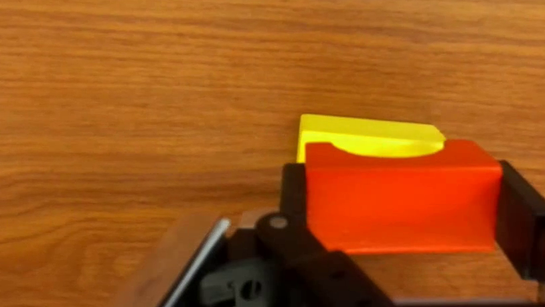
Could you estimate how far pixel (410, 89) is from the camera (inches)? ~8.6 in
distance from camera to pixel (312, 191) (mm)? ~152 mm
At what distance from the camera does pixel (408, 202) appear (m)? ~0.151 m
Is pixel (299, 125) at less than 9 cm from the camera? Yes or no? no
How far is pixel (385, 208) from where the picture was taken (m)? ~0.152 m
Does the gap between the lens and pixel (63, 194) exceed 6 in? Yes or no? yes
